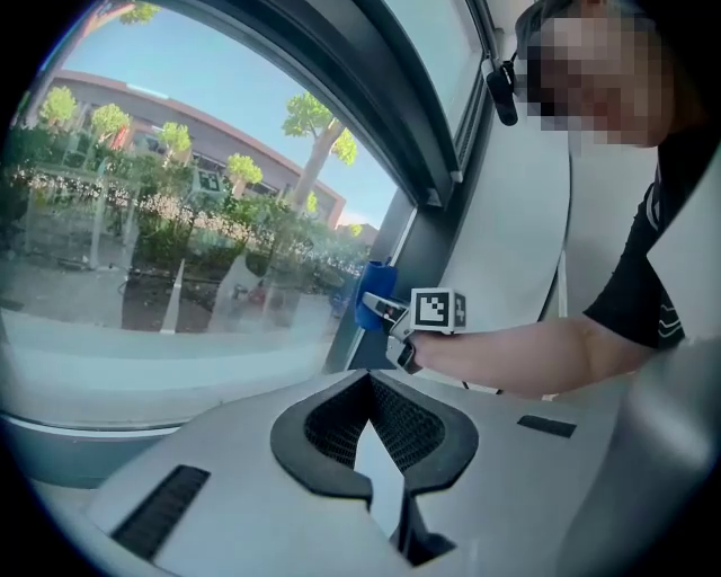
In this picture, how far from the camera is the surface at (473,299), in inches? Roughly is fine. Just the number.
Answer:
15
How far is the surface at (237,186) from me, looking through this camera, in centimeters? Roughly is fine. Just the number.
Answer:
17
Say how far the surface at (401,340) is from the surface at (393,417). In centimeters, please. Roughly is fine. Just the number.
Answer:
20
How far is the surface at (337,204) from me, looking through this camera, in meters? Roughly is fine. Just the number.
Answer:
0.28
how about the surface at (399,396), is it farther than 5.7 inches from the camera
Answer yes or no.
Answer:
No
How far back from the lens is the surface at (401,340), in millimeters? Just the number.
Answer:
270
